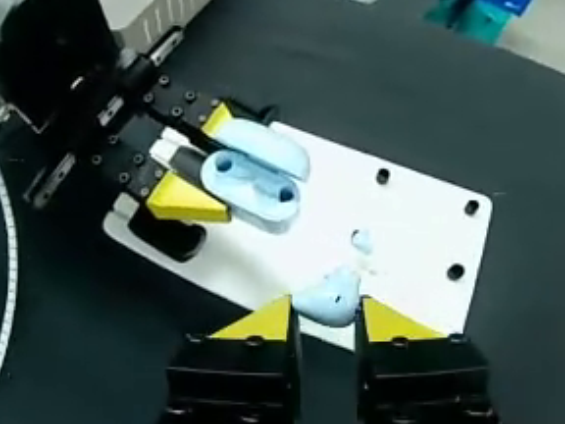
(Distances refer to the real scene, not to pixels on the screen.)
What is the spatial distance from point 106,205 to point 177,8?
0.235 meters

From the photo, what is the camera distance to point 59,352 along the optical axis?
0.966 ft

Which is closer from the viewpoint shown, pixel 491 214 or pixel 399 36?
pixel 491 214

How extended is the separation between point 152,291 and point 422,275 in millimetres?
212

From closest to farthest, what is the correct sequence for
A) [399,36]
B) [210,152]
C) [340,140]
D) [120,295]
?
[210,152]
[120,295]
[340,140]
[399,36]

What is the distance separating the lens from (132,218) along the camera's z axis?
1.007 ft

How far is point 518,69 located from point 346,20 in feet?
0.711

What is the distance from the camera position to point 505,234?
323 millimetres

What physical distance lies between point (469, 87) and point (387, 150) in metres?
0.132

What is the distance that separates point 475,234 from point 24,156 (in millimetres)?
444

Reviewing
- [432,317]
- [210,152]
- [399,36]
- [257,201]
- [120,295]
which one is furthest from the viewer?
[399,36]

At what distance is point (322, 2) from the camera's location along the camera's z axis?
1.518ft

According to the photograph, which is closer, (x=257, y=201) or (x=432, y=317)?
(x=257, y=201)

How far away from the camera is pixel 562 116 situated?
0.375m

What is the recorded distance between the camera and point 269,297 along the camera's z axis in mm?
305

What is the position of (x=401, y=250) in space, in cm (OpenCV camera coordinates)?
(9.2, 3.2, 31.5)

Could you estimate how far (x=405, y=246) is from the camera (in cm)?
31.6

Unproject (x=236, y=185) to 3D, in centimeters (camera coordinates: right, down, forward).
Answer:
(-2.2, -1.2, 19.2)

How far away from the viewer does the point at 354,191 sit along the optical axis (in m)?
0.338

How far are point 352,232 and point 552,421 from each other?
0.234 meters

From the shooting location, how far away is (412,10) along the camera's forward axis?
76.1 cm

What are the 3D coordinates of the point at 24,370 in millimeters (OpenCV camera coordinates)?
(-221, 143, 286)
